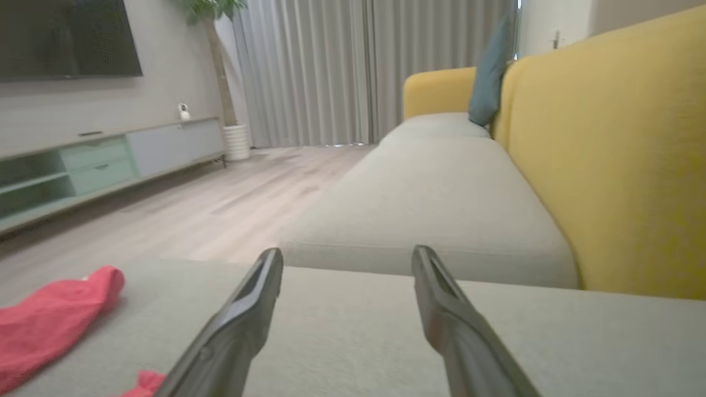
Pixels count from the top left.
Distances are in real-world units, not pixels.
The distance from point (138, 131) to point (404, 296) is 2.56 metres.
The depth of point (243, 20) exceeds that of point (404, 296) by 3.48 metres.
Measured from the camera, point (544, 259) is 0.53 metres away.
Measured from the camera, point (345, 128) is 3.89 metres away.
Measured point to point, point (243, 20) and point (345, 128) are 1.69 metres apart.
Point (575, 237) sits 0.57 metres from the camera.
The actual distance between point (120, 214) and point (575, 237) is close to 2.46 metres.
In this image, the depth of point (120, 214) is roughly 2.08 metres.
